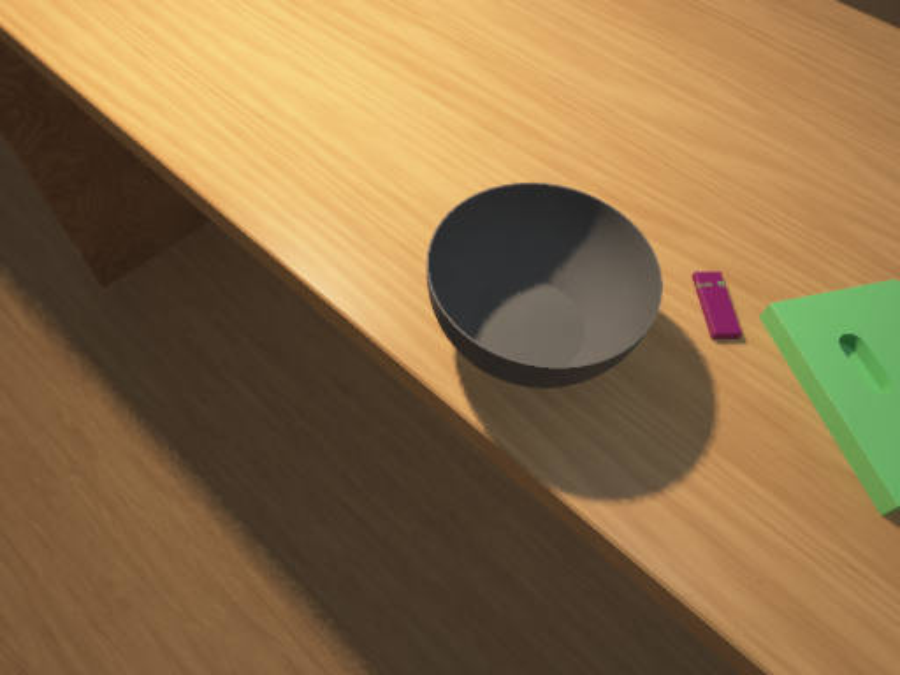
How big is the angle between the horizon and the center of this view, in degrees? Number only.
57
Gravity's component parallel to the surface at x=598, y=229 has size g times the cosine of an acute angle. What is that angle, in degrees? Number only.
12
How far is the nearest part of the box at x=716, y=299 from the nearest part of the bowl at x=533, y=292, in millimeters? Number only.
71
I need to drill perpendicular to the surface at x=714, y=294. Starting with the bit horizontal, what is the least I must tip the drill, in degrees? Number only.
89
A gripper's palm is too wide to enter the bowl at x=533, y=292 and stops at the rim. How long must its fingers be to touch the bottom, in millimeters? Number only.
67
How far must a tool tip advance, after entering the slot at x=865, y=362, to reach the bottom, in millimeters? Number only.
12
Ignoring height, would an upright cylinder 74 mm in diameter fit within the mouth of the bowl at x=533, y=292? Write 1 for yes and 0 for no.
1
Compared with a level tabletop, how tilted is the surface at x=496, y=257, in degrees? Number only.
48
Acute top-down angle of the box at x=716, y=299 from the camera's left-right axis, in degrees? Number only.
87
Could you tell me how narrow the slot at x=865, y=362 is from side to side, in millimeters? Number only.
20
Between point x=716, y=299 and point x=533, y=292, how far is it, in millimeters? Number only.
138
